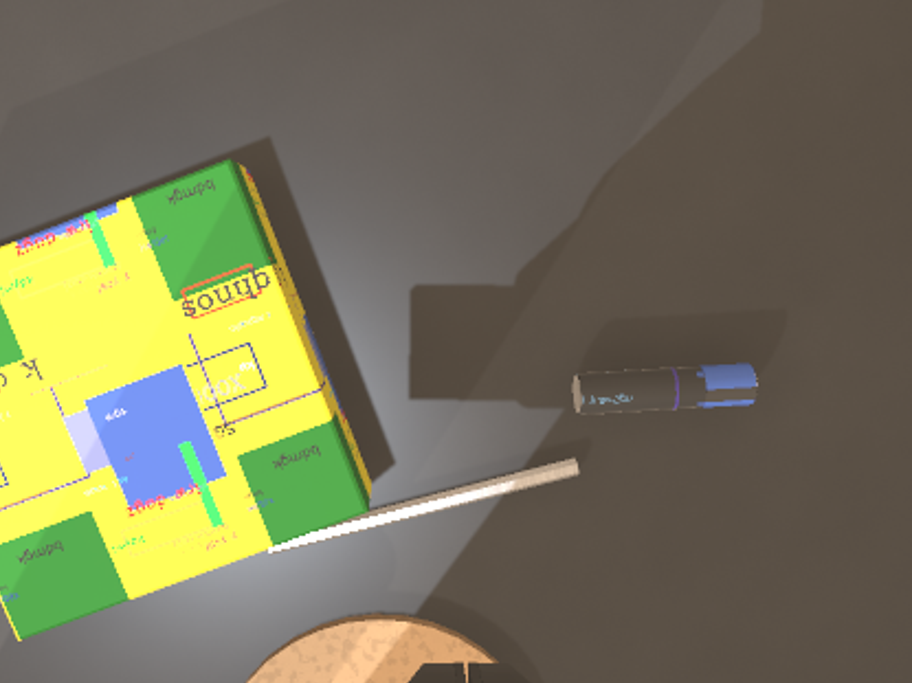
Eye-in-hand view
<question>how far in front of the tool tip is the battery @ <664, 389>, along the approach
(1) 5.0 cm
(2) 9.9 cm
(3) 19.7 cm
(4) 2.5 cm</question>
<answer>2</answer>
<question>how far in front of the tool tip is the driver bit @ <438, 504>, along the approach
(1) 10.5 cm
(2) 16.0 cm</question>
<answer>1</answer>
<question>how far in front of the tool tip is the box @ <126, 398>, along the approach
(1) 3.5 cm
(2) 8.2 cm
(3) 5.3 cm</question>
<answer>2</answer>
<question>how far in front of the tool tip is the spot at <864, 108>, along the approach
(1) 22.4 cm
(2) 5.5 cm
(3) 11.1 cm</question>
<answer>3</answer>
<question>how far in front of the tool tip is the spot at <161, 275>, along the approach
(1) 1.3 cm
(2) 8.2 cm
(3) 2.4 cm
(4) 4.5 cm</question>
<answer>2</answer>
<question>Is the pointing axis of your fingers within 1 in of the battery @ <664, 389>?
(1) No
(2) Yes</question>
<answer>1</answer>
